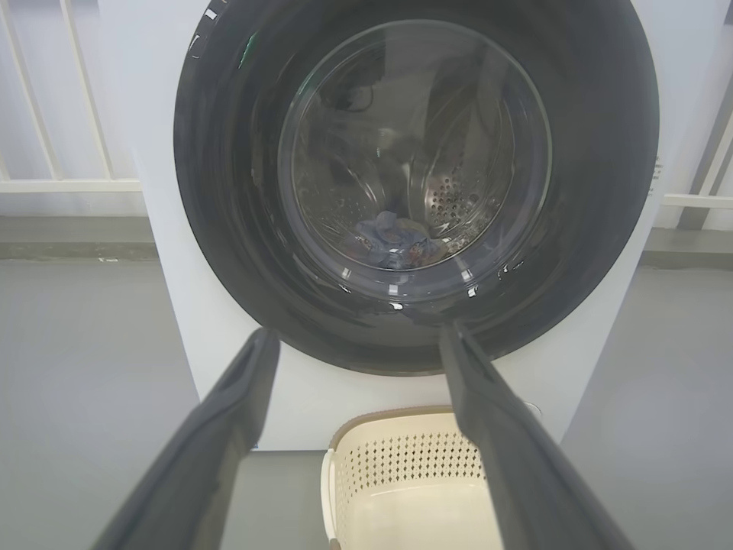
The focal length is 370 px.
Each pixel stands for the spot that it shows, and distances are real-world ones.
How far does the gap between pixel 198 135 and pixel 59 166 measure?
3.785ft

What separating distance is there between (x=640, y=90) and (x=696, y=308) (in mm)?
1161

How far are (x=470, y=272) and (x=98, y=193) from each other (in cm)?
133.6

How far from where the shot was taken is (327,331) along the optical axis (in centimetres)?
48.8

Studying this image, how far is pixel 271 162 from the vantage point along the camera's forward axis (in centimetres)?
42.9

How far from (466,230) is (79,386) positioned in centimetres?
85.0

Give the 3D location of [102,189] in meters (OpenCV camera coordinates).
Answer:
(-0.856, -0.280, 1.210)

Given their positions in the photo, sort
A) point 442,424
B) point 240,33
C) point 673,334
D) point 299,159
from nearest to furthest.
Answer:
1. point 240,33
2. point 299,159
3. point 442,424
4. point 673,334

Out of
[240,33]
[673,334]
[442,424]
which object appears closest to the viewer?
[240,33]

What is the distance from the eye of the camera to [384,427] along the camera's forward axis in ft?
1.78

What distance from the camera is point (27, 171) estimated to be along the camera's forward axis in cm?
118.4

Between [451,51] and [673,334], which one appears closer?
[451,51]

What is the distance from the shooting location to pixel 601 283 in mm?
469

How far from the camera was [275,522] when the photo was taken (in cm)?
53.6

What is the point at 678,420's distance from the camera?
2.382ft

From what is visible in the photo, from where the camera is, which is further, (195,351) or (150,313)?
(150,313)

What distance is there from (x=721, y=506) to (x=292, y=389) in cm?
72.6

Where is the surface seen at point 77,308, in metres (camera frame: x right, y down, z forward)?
(-0.810, 0.095, 1.030)

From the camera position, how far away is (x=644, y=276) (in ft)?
4.40

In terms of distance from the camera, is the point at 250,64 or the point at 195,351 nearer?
the point at 250,64

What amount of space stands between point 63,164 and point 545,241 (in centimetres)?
142.0

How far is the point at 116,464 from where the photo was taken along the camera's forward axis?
61.3 centimetres

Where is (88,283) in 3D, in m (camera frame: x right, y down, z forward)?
(-0.873, 0.025, 1.162)
